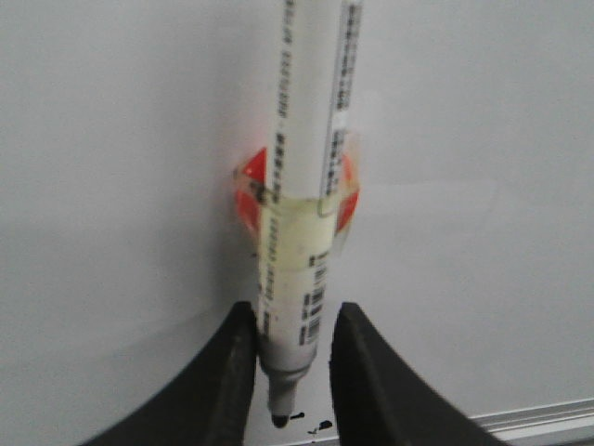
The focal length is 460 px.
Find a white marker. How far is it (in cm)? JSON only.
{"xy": [318, 30], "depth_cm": 7.4}
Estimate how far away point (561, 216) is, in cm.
14.2
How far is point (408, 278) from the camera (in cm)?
13.9
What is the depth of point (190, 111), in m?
0.101
